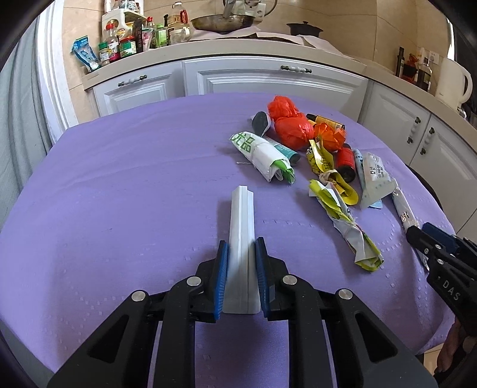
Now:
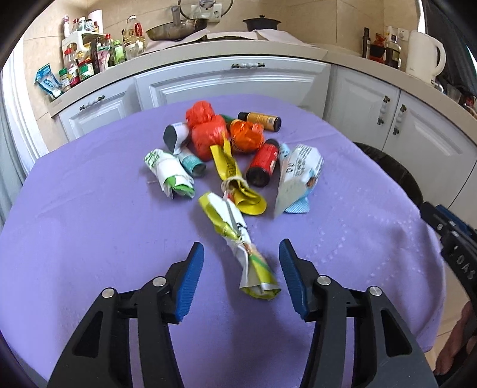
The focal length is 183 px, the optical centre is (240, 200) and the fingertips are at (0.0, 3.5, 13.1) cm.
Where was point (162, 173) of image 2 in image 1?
[267, 155]
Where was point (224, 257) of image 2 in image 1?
[334, 237]
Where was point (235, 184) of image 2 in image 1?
[334, 176]
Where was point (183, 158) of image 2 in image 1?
[275, 146]
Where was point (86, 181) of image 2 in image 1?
[146, 152]
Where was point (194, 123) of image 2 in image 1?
[279, 115]
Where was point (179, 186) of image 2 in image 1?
[289, 170]
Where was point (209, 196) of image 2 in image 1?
[318, 183]
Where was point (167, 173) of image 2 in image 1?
[273, 156]
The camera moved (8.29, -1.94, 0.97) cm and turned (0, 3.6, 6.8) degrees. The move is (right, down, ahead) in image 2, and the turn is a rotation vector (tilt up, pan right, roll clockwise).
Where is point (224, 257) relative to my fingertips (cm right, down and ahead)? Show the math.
Match in image 1: (334, 237)
Lens distortion: too large to triangulate
Depth: about 12.8 cm
Right of the camera = (x - centre x) * depth / focal length = (224 - 240) * 12.8 / 183 = -1.1 cm
Down from the camera = (y - centre y) * depth / focal length = (257 - 200) * 12.8 / 183 = 4.0 cm
Offset = (right, down, depth) - fingertips = (-1.1, 4.0, 12.8) - (0.0, 3.5, 13.1) = (-1.1, 0.5, -0.3) cm
Between the fingers? yes
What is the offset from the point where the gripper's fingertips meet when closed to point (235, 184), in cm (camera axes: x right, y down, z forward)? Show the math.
Match in image 1: (334, 176)
Lens distortion: too large to triangulate
Depth: about 16.2 cm
Right of the camera = (x - centre x) * depth / focal length = (235 - 240) * 16.2 / 183 = -0.4 cm
Down from the camera = (y - centre y) * depth / focal length = (184 - 200) * 16.2 / 183 = -1.4 cm
Offset = (right, down, depth) - fingertips = (-0.4, -1.4, 16.2) - (0.0, 3.5, 13.1) = (-0.4, -4.9, 3.1) cm
Between the fingers? no
